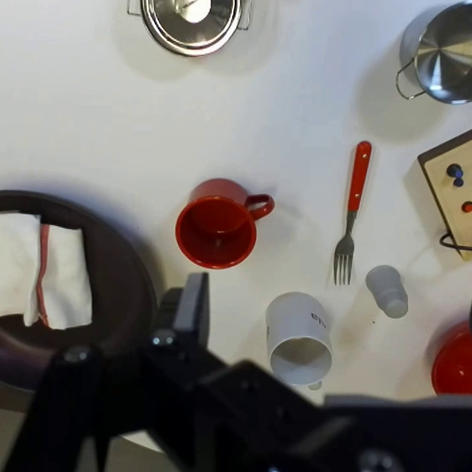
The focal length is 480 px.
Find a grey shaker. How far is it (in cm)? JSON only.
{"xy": [386, 290], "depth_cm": 61.7}
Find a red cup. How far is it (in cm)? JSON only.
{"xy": [216, 229], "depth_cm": 62.2}
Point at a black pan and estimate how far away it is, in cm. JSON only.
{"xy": [116, 289], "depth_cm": 66.6}
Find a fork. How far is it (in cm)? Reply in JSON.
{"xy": [353, 196], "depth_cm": 59.2}
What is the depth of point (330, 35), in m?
0.522
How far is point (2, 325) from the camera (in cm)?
68.4
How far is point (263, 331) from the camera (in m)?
0.699
